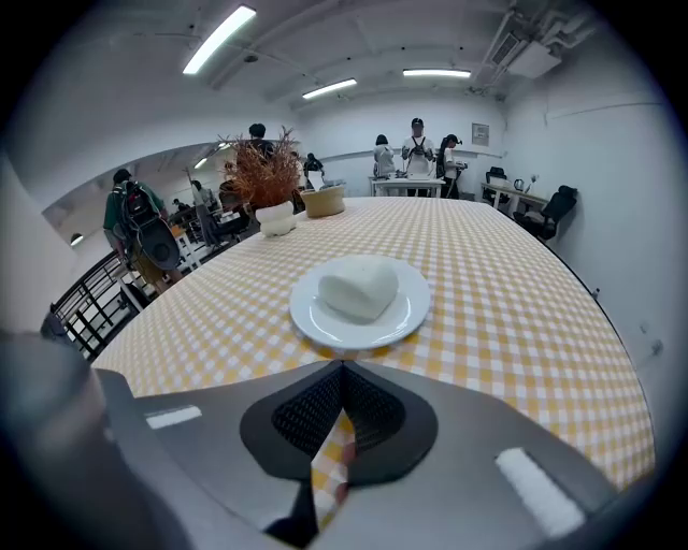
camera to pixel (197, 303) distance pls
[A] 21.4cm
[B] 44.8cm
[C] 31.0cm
A
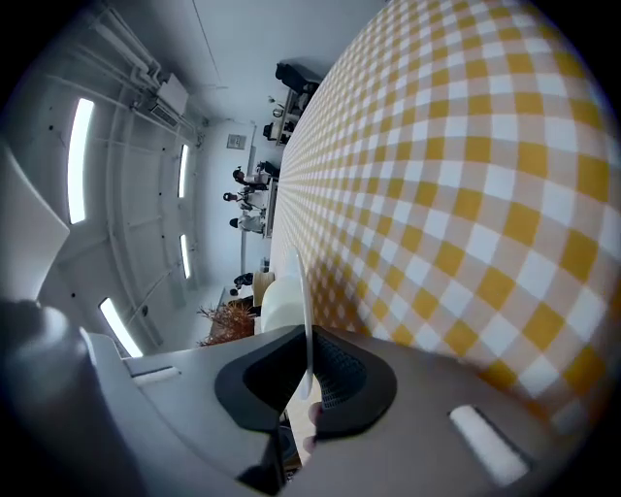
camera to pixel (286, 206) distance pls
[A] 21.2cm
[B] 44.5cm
B
